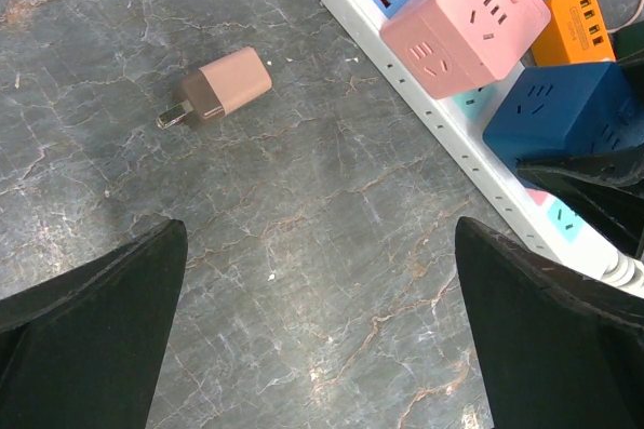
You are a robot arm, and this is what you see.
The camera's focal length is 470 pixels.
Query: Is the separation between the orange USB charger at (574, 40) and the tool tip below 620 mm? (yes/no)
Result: Yes.
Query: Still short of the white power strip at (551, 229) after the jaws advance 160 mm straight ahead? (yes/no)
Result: No.
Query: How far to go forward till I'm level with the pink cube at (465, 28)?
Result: Roughly 12.8 cm.
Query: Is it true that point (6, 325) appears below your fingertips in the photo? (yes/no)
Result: Yes.
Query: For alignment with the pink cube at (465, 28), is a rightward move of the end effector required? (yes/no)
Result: Yes.
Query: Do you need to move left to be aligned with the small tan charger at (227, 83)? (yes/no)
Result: Yes.
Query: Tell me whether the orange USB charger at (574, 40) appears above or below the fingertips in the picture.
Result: Above.
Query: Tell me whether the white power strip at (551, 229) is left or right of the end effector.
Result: Right.
